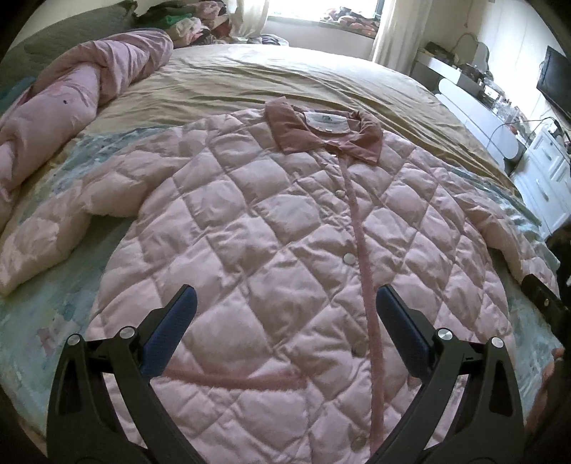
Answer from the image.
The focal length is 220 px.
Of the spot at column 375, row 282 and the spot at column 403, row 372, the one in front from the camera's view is the spot at column 403, row 372.
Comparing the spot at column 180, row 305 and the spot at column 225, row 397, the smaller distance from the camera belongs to the spot at column 180, row 305.
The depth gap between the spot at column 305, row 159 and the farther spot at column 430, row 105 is 40cm.
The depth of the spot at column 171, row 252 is 22cm.
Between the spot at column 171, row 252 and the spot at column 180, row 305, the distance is 15cm.
